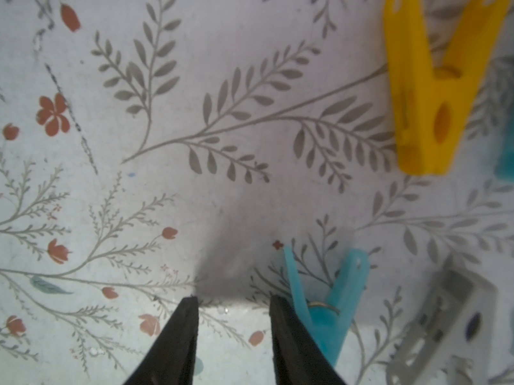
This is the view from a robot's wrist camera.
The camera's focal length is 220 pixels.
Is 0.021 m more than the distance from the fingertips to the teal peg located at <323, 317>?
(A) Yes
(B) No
B
